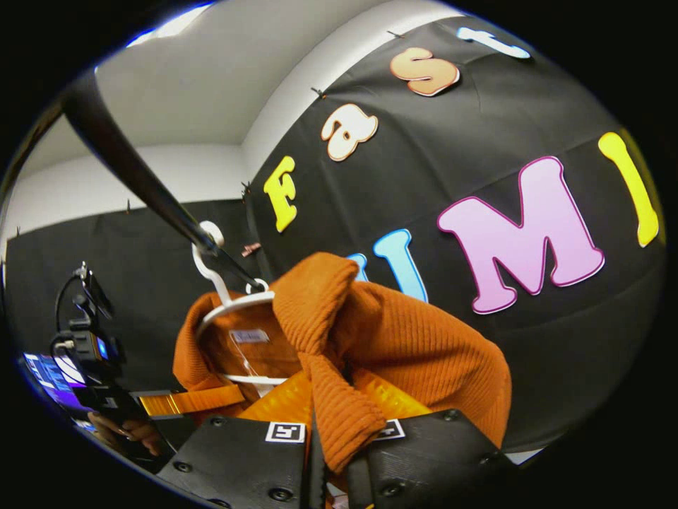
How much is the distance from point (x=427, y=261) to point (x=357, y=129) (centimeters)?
51.6
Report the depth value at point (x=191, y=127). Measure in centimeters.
159.2
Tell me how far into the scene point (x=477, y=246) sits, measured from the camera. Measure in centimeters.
43.1
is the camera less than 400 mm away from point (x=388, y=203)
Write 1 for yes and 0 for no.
0
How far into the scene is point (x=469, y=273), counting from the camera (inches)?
17.6
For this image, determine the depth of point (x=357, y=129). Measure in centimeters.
63.2
